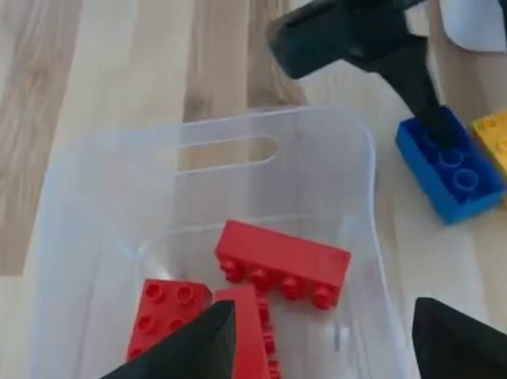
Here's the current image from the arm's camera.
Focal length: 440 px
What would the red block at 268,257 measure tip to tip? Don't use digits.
Sixty-three millimetres
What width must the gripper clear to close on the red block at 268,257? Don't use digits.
Twenty-six millimetres
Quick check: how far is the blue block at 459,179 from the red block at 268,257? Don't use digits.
One hundred eighteen millimetres
